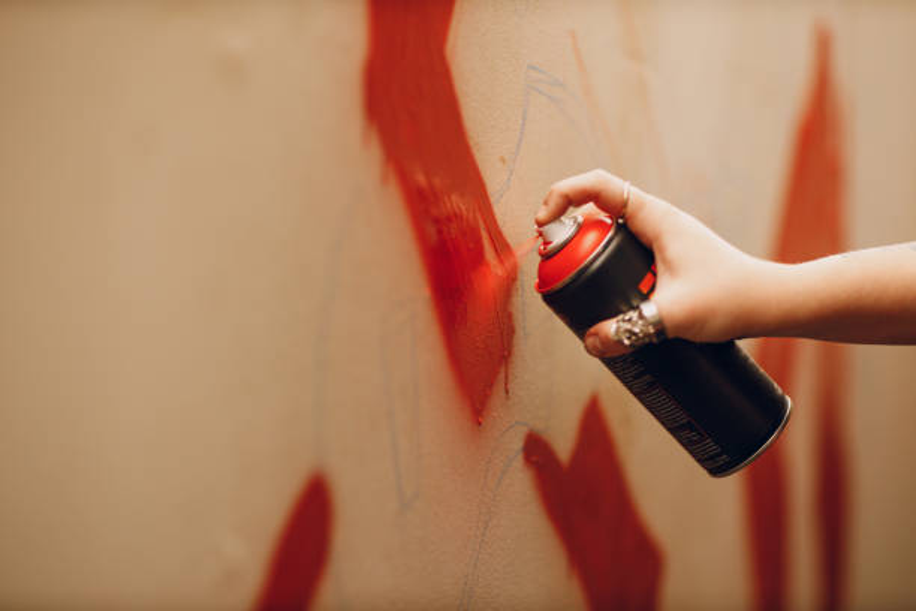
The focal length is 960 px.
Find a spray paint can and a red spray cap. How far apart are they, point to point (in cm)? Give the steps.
Spray paint can: pixel (671, 366), depth ≈ 59.0 cm
Red spray cap: pixel (569, 247), depth ≈ 57.9 cm
Difference across the image ≈ 9.6 cm
Depth difference = 59.0 - 57.9 = 1.1 cm
Straight-line distance = √(difference across the image² + depth difference²) = √(9.6² + 1.1²) = 9.7 cm
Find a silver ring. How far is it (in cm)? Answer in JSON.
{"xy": [638, 325], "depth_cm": 56.1}
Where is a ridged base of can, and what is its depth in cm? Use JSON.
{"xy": [762, 447], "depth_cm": 61.4}
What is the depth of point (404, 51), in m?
0.61
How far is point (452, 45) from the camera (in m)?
0.65
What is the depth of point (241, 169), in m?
0.53
